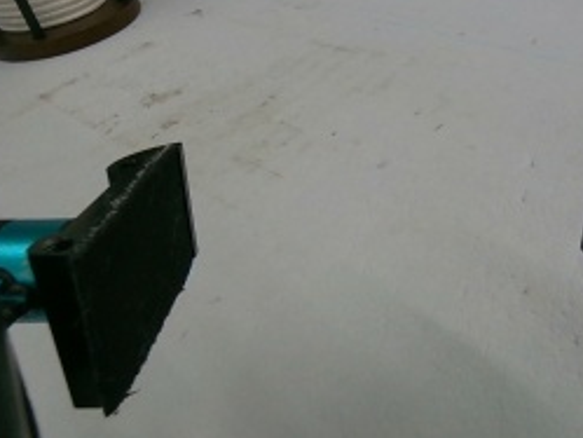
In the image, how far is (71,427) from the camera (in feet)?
0.472

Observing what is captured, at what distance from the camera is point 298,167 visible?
0.205 metres

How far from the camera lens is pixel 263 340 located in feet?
0.492

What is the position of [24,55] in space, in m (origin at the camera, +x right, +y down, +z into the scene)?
(-0.169, -0.105, 0.340)

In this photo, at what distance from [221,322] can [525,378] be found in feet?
0.286

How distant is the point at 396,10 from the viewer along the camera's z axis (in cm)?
29.8

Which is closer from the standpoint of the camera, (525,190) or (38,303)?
(38,303)

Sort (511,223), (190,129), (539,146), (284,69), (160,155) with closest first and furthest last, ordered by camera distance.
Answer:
1. (160,155)
2. (511,223)
3. (539,146)
4. (190,129)
5. (284,69)

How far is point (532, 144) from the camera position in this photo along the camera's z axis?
18.7cm

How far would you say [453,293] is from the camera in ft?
0.482

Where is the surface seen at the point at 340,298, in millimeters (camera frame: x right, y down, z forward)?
(15, 24, 154)

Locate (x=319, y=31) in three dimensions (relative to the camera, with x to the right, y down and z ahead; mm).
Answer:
(17, -110, 295)

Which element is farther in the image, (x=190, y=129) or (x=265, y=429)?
(x=190, y=129)

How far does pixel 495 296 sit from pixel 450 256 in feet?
0.064

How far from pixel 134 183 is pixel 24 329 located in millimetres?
109

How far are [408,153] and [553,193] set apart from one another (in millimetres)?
57

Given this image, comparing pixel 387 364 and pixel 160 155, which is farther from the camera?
pixel 387 364

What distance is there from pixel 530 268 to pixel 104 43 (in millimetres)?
303

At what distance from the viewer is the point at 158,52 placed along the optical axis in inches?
12.35

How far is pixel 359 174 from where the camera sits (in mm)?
195

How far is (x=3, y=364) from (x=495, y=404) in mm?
107

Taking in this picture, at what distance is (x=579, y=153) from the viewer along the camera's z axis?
0.584 feet

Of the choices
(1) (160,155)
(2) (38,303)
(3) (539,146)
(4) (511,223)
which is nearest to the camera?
(2) (38,303)
